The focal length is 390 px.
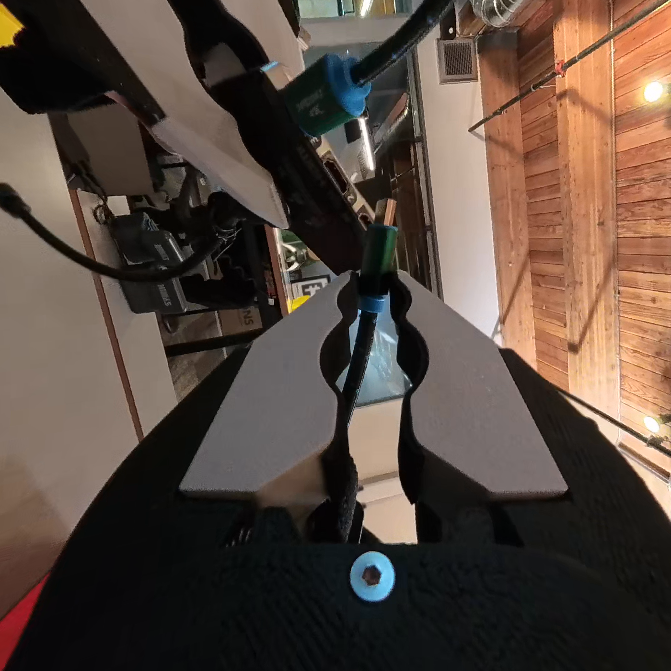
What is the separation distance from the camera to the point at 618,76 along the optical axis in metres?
2.475

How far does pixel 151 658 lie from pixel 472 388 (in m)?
0.065

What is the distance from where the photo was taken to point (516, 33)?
11.357 feet

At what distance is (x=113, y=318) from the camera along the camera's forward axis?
0.611 m

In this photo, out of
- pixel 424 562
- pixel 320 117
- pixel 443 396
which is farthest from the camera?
pixel 320 117

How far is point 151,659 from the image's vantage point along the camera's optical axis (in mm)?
49

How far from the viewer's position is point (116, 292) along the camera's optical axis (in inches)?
24.92

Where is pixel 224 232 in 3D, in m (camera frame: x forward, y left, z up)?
(0.215, 0.059, 0.057)

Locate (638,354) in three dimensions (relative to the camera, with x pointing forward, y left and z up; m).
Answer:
(2.843, -2.425, -0.148)

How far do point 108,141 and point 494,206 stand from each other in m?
4.051

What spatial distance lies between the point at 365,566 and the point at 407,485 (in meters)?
0.028

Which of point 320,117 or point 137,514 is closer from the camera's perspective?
point 137,514

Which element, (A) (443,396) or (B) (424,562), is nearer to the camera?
(B) (424,562)

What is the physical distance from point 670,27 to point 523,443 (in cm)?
343.2

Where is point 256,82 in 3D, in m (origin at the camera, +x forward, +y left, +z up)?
(0.135, 0.027, 0.090)

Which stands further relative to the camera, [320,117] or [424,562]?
[320,117]

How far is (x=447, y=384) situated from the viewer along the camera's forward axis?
84 mm

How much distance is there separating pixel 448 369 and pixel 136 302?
667mm

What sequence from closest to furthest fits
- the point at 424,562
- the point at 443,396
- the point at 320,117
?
the point at 424,562 < the point at 443,396 < the point at 320,117

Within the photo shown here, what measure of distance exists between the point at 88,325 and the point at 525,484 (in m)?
0.594

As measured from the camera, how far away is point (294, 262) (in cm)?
232.2

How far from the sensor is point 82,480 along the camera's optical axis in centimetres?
49.1

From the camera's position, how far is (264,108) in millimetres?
139
